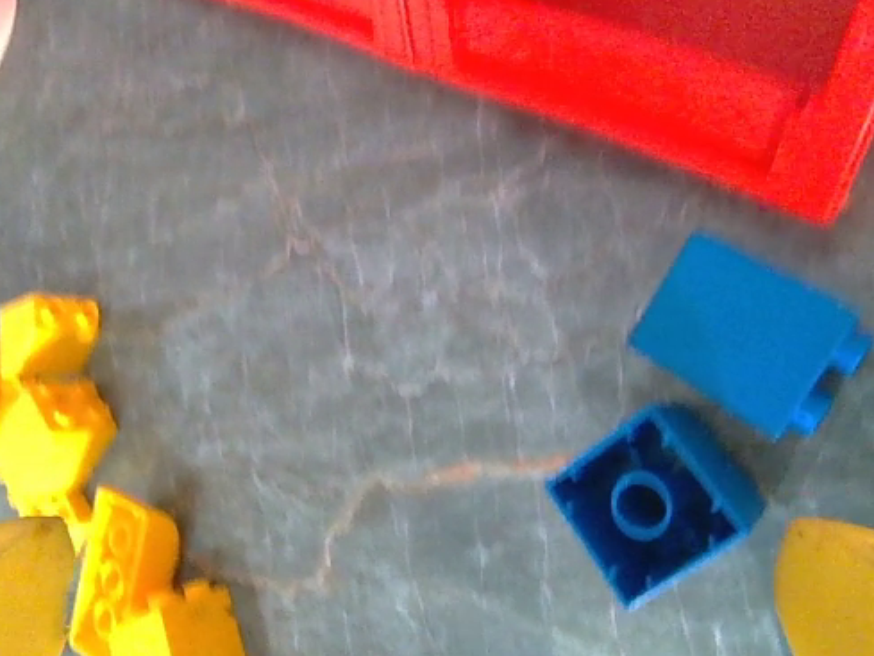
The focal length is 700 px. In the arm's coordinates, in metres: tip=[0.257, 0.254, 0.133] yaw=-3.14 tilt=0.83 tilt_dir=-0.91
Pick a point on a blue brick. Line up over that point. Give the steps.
Blue brick: pixel (658, 501)
Where the gripper would land: (612, 494)
Error right in the picture ≈ 0.008 m
Error up in the picture ≈ -0.002 m
Picture right, in the arm's axes = (cos(yaw), sin(yaw)) = (cos(-3.14), sin(-3.14)) = (-1.000, -0.002)
Picture up, in the arm's axes = (-sin(yaw), cos(yaw)) = (0.002, -1.000)
Move = error right × picture right + error up × picture up = 0.008 × (-1.000, -0.002) + (-0.002) × (0.002, -1.000) = (-0.008, 0.002) m
Target = tip + move = (0.257, 0.254) + (-0.008, 0.002) = (0.249, 0.256) m
Length of the move = √((-0.008)² + 0.002²) = 0.008 m
Already lined up (within 0.02 m)? 0.008 < 0.02, so yes
